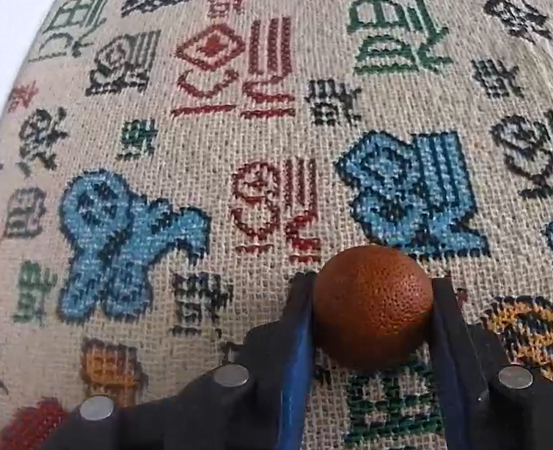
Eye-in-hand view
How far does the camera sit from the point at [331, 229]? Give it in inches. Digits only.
5.6
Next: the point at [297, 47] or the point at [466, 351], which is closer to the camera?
point at [466, 351]
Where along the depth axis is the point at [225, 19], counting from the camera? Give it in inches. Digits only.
7.9
